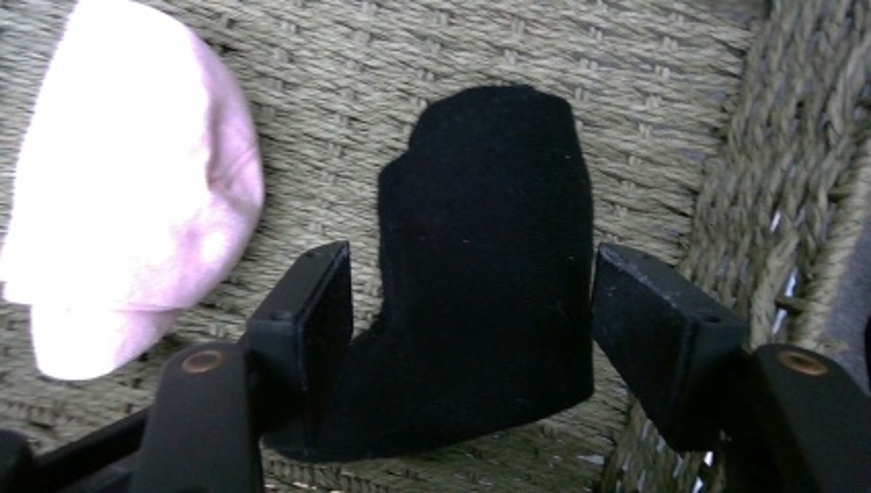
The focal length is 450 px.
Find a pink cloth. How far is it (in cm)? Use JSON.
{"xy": [126, 196], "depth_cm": 11.9}
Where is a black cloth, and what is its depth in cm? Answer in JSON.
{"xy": [483, 255], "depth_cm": 12.1}
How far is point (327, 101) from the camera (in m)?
0.161
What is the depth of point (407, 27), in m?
0.160
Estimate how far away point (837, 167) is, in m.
0.111
